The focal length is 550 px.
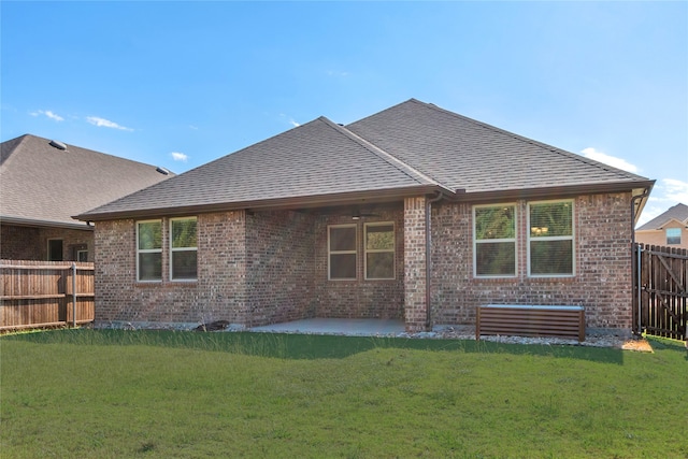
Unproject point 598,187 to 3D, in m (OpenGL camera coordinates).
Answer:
(4.96, 0.82, -10.77)

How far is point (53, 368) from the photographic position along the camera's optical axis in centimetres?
830

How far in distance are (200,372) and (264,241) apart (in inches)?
249

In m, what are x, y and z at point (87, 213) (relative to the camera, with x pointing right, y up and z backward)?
(-7.02, 0.44, -15.09)

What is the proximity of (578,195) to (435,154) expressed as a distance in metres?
4.09

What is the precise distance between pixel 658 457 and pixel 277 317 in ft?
34.3

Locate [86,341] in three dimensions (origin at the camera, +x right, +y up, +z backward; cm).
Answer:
(-520, -226, -1115)

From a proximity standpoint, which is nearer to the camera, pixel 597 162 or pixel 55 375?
pixel 55 375

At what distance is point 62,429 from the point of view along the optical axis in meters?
5.31

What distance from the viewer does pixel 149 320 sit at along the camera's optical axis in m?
14.3

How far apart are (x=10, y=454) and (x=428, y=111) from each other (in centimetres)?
1484

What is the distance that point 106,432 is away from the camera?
5.16 m

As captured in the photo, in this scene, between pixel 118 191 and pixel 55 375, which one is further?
pixel 118 191

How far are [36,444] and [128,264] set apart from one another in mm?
10239

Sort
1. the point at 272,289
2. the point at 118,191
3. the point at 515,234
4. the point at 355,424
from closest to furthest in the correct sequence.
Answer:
the point at 355,424, the point at 515,234, the point at 272,289, the point at 118,191

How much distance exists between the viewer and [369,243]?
1484 cm

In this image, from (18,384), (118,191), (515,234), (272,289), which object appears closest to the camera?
(18,384)

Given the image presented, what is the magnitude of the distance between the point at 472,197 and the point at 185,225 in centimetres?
722

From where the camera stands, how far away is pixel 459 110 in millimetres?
17281

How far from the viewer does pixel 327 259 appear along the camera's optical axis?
15.3 metres

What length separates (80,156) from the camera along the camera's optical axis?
2336 centimetres

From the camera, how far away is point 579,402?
231 inches
